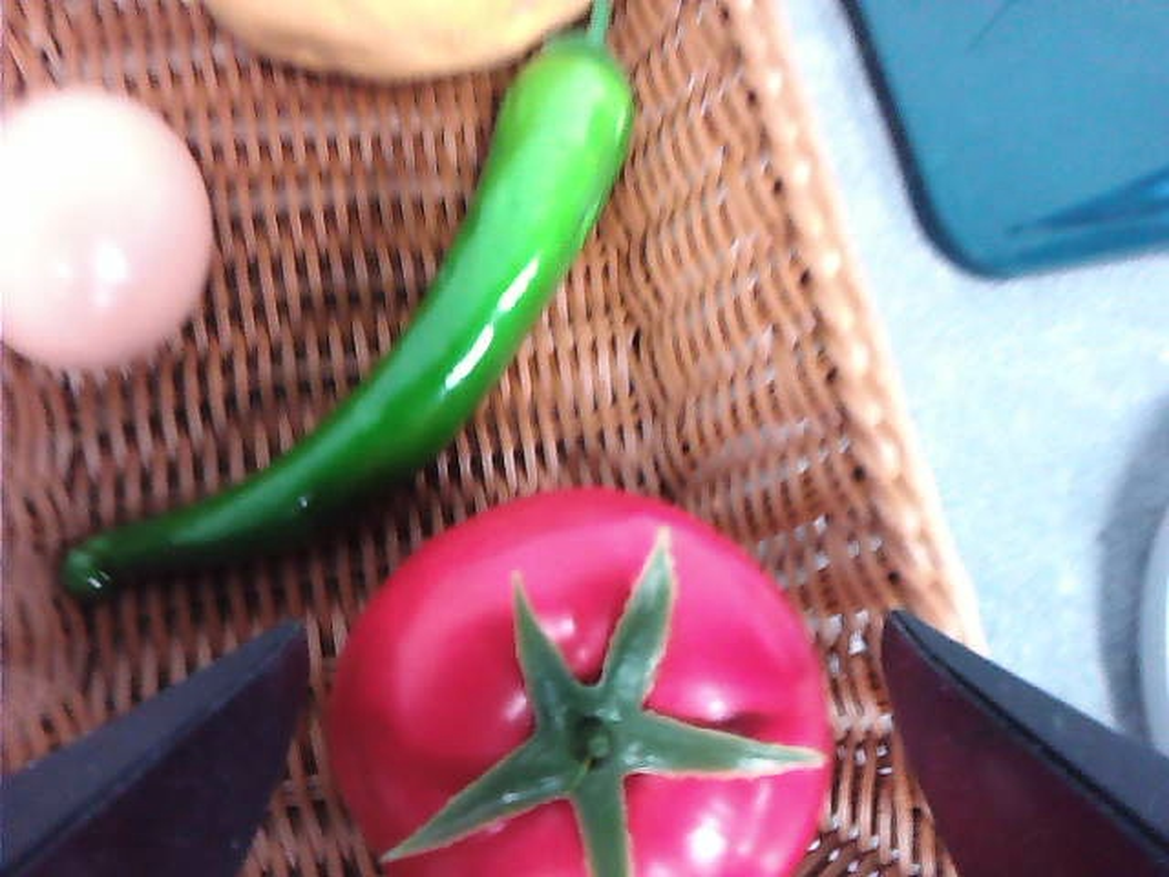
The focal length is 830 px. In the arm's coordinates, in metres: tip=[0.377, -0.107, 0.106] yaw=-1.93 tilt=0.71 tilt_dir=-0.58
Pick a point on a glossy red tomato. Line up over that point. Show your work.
Glossy red tomato: at (581, 702)
Where the gripper would land: (604, 638)
Offset right in the image: about -0.003 m
Offset up in the image: about -0.010 m
Image right, in the arm's axes = (cos(yaw), sin(yaw)) = (cos(-1.93), sin(-1.93)) = (-0.352, -0.936)
Image up, in the arm's axes = (-sin(yaw), cos(yaw)) = (0.936, -0.352)
Move = offset right * image right + offset up * image up = -0.003 * (-0.352, -0.936) + (-0.010) * (0.936, -0.352) = (-0.008, 0.006) m
New position = tip + move = (0.377, -0.107) + (-0.008, 0.006) = (0.369, -0.101) m
Distance to move = sqrt((-0.008)^2 + 0.006^2) = 0.010 m
Lined up before moving (within 0.02 m)? 0.010 < 0.02, so yes
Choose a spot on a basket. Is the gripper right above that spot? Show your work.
Basket: at (768, 349)
Where the gripper would land: (604, 638)
Offset right in the image: about 0.042 m
Offset up in the image: about 0.064 m
Image right, in the arm's axes = (cos(yaw), sin(yaw)) = (cos(-1.93), sin(-1.93)) = (-0.352, -0.936)
Image up, in the arm's axes = (-sin(yaw), cos(yaw)) = (0.936, -0.352)
Move = offset right * image right + offset up * image up = 0.042 * (-0.352, -0.936) + 0.064 * (0.936, -0.352) = (0.045, -0.062) m
New position = tip + move = (0.377, -0.107) + (0.045, -0.062) = (0.422, -0.169) m
Distance to move = sqrt(0.045^2 + (-0.062)^2) = 0.077 m
Lined up (within 0.02 m)? 0.077 >= 0.02, so no
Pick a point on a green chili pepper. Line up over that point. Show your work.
Green chili pepper: at (422, 349)
Where the gripper would land: (604, 638)
Offset right in the image: about -0.031 m
Offset up in the image: about 0.063 m
Image right, in the arm's axes = (cos(yaw), sin(yaw)) = (cos(-1.93), sin(-1.93)) = (-0.352, -0.936)
Image up, in the arm's axes = (-sin(yaw), cos(yaw)) = (0.936, -0.352)
Move = offset right * image right + offset up * image up = -0.031 * (-0.352, -0.936) + 0.063 * (0.936, -0.352) = (0.070, 0.007) m
New position = tip + move = (0.377, -0.107) + (0.070, 0.007) = (0.447, -0.100) m
Distance to move = sqrt(0.070^2 + 0.007^2) = 0.070 m
Lined up before moving (within 0.02 m)? 0.070 >= 0.02, so no
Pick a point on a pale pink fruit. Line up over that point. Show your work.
Pale pink fruit: at (97, 227)
Where the gripper would land: (604, 638)
Offset right in the image: about -0.092 m
Offset up in the image: about 0.078 m
Image right, in the arm's axes = (cos(yaw), sin(yaw)) = (cos(-1.93), sin(-1.93)) = (-0.352, -0.936)
Image up, in the arm's axes = (-sin(yaw), cos(yaw)) = (0.936, -0.352)
Move = offset right * image right + offset up * image up = -0.092 * (-0.352, -0.936) + 0.078 * (0.936, -0.352) = (0.105, 0.059) m
New position = tip + move = (0.377, -0.107) + (0.105, 0.059) = (0.482, -0.048) m
Distance to move = sqrt(0.105^2 + 0.059^2) = 0.120 m
Lined up before moving (within 0.02 m)? 0.120 >= 0.02, so no
